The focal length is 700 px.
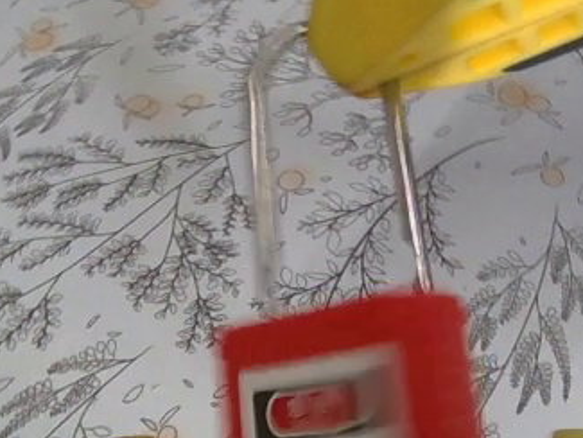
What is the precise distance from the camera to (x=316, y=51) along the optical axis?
0.132 meters

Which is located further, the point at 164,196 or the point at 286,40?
the point at 286,40

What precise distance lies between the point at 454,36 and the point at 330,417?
0.066 m

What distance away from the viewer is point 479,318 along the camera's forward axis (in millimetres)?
201

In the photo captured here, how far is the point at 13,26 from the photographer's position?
0.977 ft

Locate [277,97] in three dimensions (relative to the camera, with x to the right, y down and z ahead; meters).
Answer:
(-0.005, -0.046, 0.264)

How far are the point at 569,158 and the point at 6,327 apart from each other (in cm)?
19.0

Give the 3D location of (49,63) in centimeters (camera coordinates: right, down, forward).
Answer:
(-9.5, -6.1, 28.2)

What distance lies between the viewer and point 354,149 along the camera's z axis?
246mm

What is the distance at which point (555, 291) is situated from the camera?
20.6 centimetres

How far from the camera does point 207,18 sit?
29.7cm

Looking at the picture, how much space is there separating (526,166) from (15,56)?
0.203 meters

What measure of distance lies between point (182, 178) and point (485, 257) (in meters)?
0.104

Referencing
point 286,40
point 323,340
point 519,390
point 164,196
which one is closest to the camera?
point 323,340

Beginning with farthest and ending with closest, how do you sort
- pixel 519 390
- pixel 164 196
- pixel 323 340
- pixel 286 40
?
pixel 286 40 → pixel 164 196 → pixel 519 390 → pixel 323 340

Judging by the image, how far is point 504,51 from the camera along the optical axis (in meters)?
0.132

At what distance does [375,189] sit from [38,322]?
4.41 inches

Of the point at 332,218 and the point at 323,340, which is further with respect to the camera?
the point at 332,218

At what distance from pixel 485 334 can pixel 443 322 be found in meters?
0.109

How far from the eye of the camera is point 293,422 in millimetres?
98

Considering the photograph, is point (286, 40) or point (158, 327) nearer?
point (158, 327)

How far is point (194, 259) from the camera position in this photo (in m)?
0.219

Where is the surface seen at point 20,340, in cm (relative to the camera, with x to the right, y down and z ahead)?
(-7.6, 3.4, 20.4)
